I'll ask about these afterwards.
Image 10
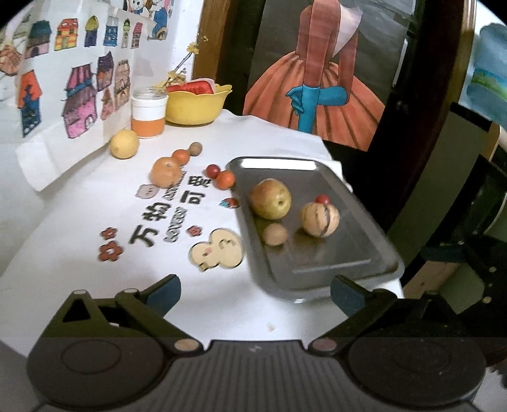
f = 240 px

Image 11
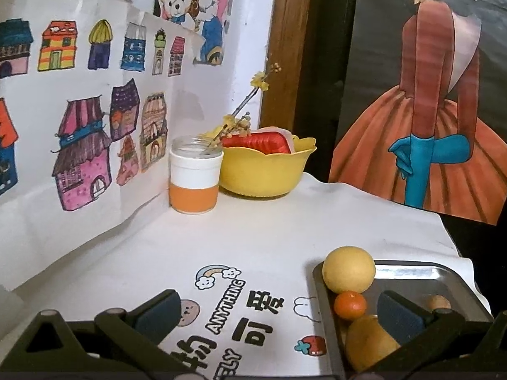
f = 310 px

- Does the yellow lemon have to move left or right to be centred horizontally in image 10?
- right
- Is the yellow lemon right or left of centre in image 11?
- right
